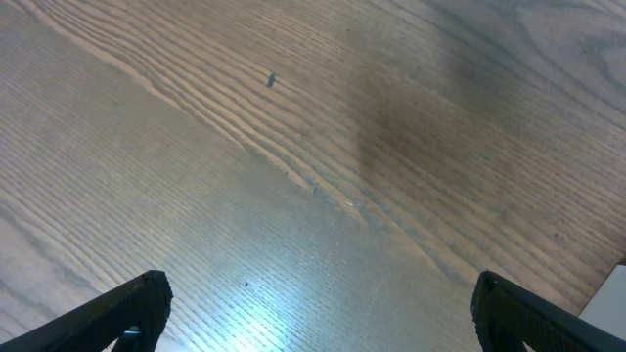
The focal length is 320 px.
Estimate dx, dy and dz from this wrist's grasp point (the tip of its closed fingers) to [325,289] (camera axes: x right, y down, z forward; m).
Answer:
(0.010, 0.067, 0.188)

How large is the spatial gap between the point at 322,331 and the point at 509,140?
0.241 meters

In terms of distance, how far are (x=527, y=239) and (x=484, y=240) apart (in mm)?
36

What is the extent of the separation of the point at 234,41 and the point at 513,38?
276mm

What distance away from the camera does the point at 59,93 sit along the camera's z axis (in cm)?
34.1

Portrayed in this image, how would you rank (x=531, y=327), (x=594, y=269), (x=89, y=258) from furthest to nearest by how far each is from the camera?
(x=89, y=258) → (x=594, y=269) → (x=531, y=327)

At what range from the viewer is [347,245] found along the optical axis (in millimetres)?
287

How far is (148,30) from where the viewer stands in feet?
1.123

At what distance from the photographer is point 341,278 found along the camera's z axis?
0.283m

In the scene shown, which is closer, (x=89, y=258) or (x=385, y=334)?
(x=385, y=334)

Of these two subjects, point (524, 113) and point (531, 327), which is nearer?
point (531, 327)

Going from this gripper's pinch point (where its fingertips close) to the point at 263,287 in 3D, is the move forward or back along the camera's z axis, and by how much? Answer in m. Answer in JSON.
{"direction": "forward", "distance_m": 0.193}

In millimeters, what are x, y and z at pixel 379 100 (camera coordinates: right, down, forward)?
(61, -74, 305)

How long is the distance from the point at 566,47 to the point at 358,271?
0.939ft

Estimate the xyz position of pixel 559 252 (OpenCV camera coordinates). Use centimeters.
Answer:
(21.0, 6.5, 26.9)

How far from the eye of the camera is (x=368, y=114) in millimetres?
304

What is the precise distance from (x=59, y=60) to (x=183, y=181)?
0.677 feet

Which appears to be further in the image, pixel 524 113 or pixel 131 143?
pixel 131 143

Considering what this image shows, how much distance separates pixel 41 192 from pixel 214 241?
0.639ft

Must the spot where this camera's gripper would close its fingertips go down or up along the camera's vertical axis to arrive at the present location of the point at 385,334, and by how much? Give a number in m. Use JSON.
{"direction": "down", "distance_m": 0.103}

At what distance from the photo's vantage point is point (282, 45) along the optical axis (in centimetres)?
32.4

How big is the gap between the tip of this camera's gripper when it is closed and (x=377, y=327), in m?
0.211

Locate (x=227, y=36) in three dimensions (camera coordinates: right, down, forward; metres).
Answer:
(-0.092, -0.147, 0.332)

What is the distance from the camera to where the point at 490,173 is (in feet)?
0.934

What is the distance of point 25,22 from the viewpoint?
1.177ft

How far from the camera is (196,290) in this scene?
0.965 ft

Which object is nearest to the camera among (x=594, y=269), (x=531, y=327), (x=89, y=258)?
(x=531, y=327)
